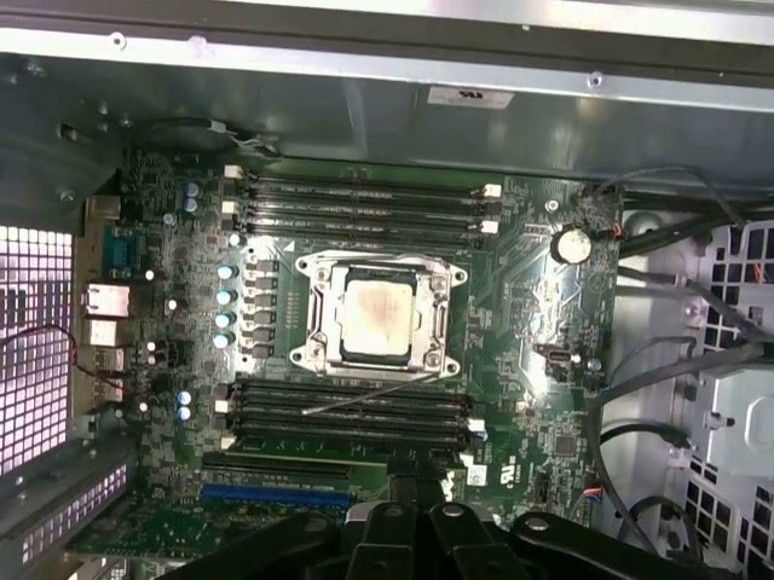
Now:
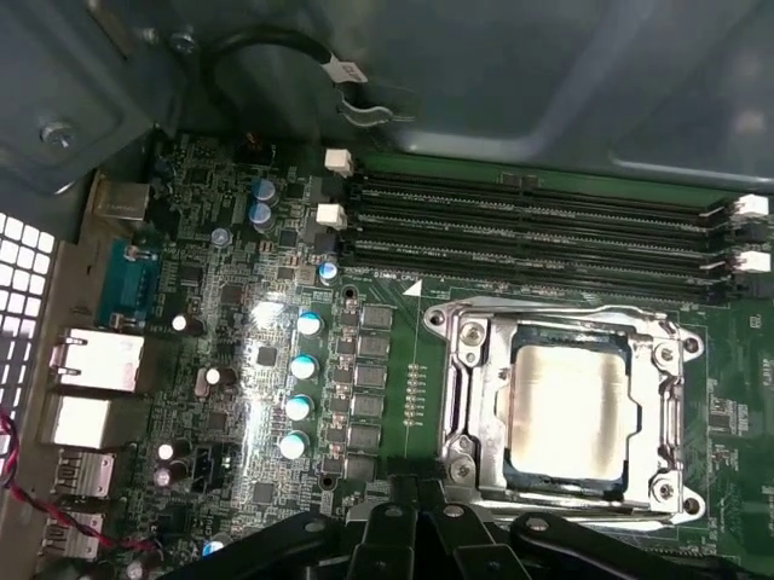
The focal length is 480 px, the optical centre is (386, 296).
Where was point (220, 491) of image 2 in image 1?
[185, 366]
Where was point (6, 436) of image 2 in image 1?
[66, 341]
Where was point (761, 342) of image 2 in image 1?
[504, 272]
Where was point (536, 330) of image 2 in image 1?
[360, 270]
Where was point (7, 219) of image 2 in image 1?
[47, 233]
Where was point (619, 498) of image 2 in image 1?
[406, 364]
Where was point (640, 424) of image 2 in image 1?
[420, 324]
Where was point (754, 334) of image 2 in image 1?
[500, 267]
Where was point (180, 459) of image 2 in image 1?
[161, 350]
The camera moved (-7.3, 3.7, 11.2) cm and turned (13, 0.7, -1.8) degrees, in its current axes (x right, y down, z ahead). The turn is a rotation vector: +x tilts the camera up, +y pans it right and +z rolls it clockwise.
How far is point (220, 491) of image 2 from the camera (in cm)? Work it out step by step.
In image 1: (185, 366)
Lens distortion: small
Without the rotation = (185, 366) rotated by (-13, -0.7, 1.8) degrees = (162, 477)
Shift in x = 162 - 220 = -58 px
Pixels from centre = 162 - 386 = -224 px
Depth = (focal length * move right - pixels from centre * move ahead) / shift = (480 * (-7.3) - (-224) * 11.2) / (-58) = (-3504 - (-2508.8)) / (-58) = -995.2 / (-58) = 17.2 cm
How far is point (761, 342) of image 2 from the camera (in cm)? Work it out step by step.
In image 1: (504, 272)
Lens distortion: small
Without the rotation = (504, 272) rotated by (-13, -0.7, 1.8) degrees = (499, 385)
Shift in x = 499 - 761 = -262 px
Pixels from centre = 499 - 386 = 113 px
Depth = (focal length * move right - pixels from centre * move ahead) / shift = (480 * (-7.3) - 113 * 11.2) / (-262) = (-3504 - 1265.6) / (-262) = -4769.6 / (-262) = 18.2 cm
